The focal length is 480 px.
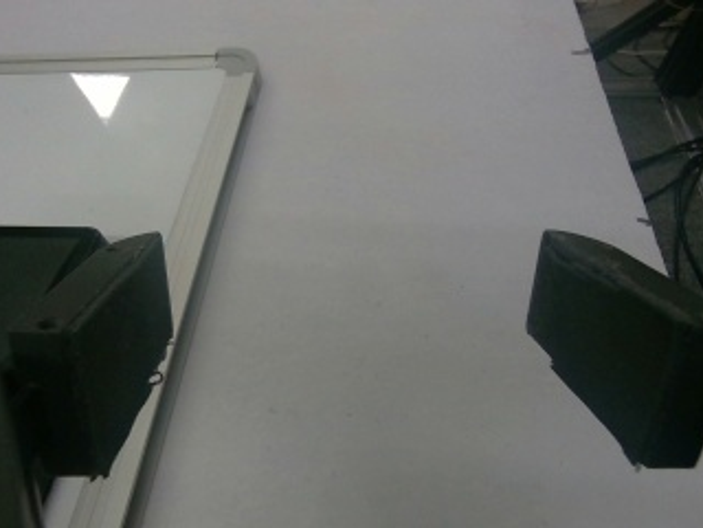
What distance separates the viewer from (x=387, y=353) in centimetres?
18.1

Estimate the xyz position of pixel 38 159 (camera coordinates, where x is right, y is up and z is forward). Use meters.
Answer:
(-0.165, 0.055, 0.239)

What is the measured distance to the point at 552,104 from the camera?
25.8cm

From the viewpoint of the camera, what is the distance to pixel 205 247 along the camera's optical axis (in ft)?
0.67

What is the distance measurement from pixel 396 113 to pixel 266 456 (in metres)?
0.18

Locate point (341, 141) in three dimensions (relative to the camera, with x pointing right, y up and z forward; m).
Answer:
(-0.005, 0.063, 0.247)

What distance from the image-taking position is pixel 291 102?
26.7 centimetres

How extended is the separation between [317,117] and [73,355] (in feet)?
0.71

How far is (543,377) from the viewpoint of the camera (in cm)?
17.4

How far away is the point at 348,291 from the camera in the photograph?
0.644ft

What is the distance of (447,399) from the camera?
17.0 cm

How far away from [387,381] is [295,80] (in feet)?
0.62

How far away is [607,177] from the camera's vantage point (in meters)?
0.23

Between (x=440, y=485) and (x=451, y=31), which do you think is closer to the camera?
(x=440, y=485)

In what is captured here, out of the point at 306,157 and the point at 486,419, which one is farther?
the point at 306,157

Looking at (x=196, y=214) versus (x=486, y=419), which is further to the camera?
(x=196, y=214)

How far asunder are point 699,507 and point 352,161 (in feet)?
0.60

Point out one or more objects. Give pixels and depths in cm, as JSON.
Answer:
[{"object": "eraser", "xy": [16, 265], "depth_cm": 16.3}]
